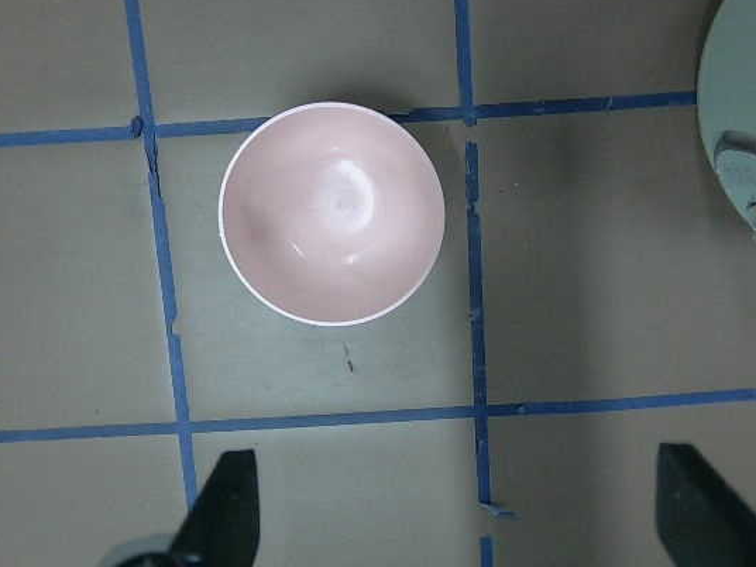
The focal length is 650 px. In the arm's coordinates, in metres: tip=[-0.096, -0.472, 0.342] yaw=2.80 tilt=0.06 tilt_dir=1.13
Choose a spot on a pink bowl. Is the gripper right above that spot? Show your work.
Pink bowl: at (333, 203)
Going straight down, the gripper lands at: (422, 243)
Gap right in the image ≈ -0.066 m
Gap up in the image ≈ 0.024 m
Image right, in the arm's axes = (cos(yaw), sin(yaw)) = (cos(2.80), sin(2.80)) = (-0.942, 0.335)
Image up, in the arm's axes = (-sin(yaw), cos(yaw)) = (-0.335, -0.942)
Move = gap right × image right + gap up × image up = -0.066 × (-0.942, 0.335) + 0.024 × (-0.335, -0.942) = (0.054, -0.045) m
Goal = tip + move = (-0.096, -0.472) + (0.054, -0.045) = (-0.042, -0.517) m
Distance to move = √(0.054² + (-0.045)²) = 0.070 m
Lined up (within 0.02 m)? 0.070 ≥ 0.02, so no
